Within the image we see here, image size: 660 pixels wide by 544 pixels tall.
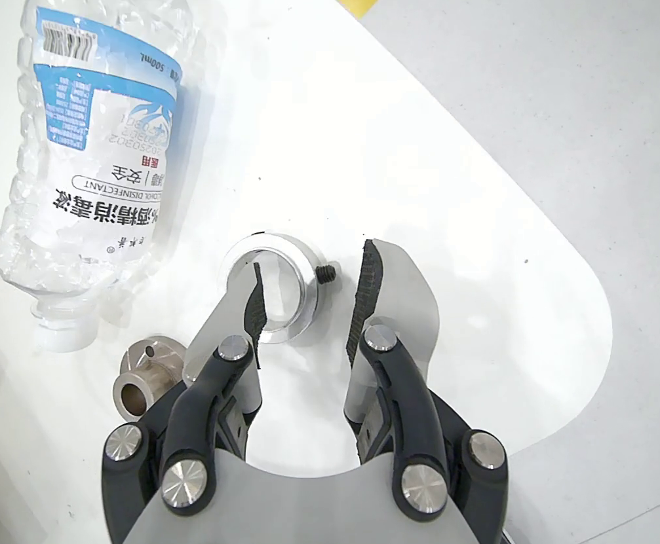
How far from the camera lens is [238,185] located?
153 mm

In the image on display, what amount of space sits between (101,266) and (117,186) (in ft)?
0.131

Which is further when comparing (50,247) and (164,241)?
(164,241)

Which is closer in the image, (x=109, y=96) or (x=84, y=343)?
(x=109, y=96)

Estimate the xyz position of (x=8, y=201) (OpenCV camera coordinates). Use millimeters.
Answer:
(-238, -52, 211)

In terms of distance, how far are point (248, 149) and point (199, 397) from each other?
118mm

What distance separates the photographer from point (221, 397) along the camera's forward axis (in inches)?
2.87

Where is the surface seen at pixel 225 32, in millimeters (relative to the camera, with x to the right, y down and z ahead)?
(-51, -115, 144)

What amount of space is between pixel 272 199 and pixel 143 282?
0.307 feet

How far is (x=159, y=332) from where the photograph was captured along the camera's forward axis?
0.179 meters

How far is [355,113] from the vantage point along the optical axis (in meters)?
0.135

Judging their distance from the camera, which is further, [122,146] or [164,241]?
[164,241]

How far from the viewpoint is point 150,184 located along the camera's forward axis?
0.132 meters

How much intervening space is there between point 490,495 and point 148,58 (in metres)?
0.176

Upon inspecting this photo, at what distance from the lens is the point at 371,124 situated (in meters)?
0.134

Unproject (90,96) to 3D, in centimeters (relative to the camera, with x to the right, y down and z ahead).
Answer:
(-8.8, -6.4, 10.7)

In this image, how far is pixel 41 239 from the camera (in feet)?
0.391

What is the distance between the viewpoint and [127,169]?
121 millimetres

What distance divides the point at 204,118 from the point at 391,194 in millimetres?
100

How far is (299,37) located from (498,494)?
0.585 ft

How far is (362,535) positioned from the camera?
0.063 metres
